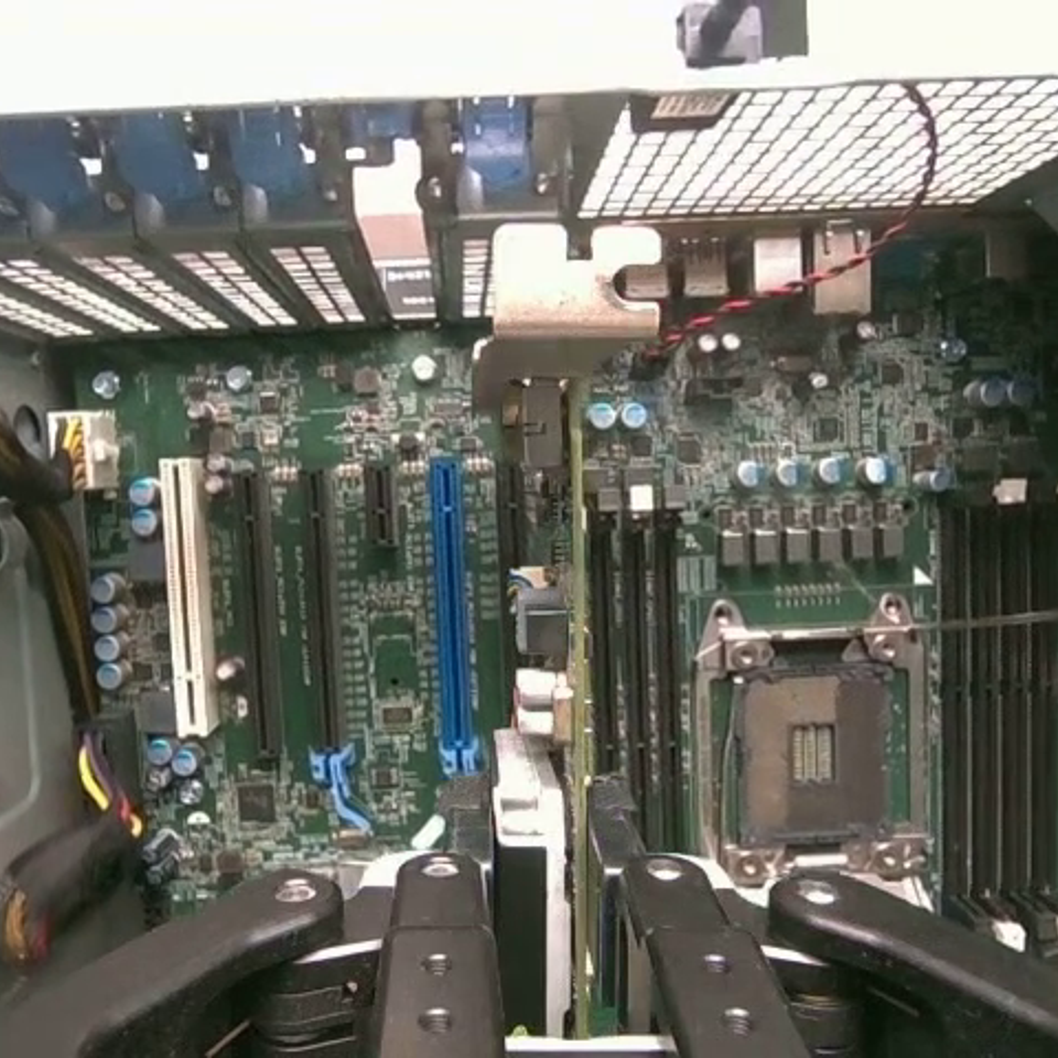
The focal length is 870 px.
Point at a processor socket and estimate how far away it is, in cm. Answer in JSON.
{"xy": [807, 750], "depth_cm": 28.4}
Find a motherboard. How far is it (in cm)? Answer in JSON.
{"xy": [333, 419], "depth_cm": 27.5}
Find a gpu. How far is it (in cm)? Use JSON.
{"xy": [536, 871], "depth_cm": 12.4}
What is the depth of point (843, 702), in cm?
28.1
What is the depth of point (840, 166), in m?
0.206
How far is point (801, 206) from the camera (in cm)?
23.5
